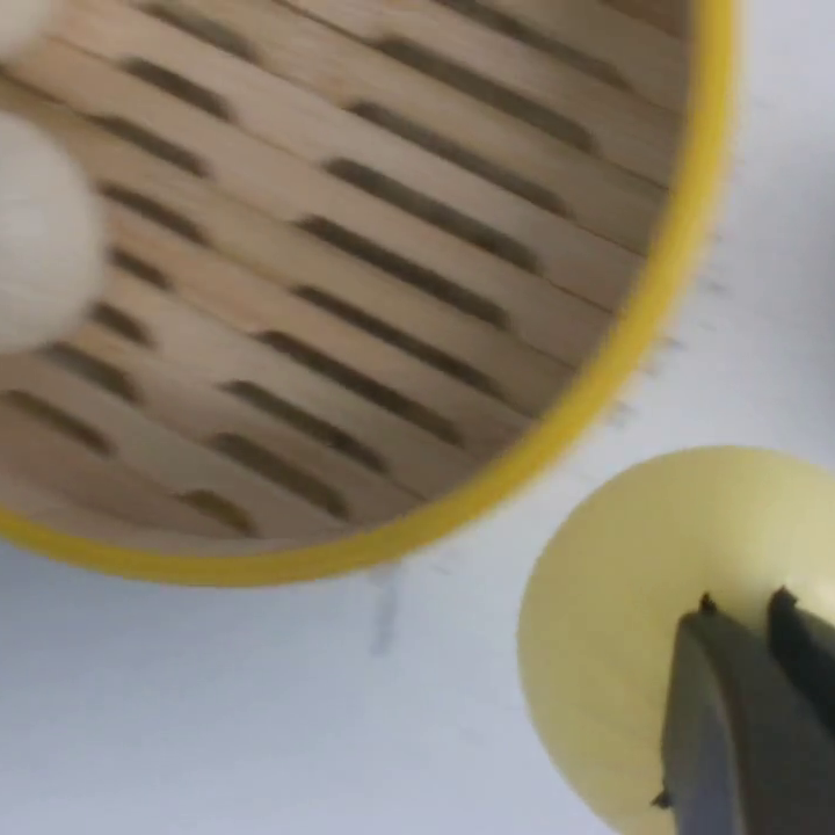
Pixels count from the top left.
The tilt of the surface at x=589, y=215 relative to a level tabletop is 4 degrees.
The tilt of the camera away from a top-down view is 10 degrees.
